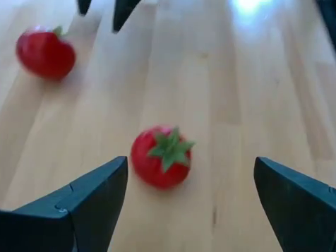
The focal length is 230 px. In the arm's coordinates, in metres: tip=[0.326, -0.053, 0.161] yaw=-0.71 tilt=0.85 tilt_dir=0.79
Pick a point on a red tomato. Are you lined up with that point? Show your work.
Red tomato: pixel (161, 158)
Spot straight below the gripper: (170, 216)
Error right in the image ≈ -0.013 m
Error up in the image ≈ 0.050 m
Image right, in the arm's axes = (cos(yaw), sin(yaw)) = (cos(-0.71), sin(-0.71)) = (0.758, -0.652)
Image up, in the arm's axes = (-sin(yaw), cos(yaw)) = (0.652, 0.758)
Move = error right × image right + error up × image up = -0.013 × (0.758, -0.652) + 0.050 × (0.652, 0.758) = (0.023, 0.046) m
Target = tip + move = (0.326, -0.053) + (0.023, 0.046) = (0.349, -0.007) m
Distance to move = √(0.023² + 0.046²) = 0.051 m
Lined up (within 0.02 m)? 0.051 ≥ 0.02, so no
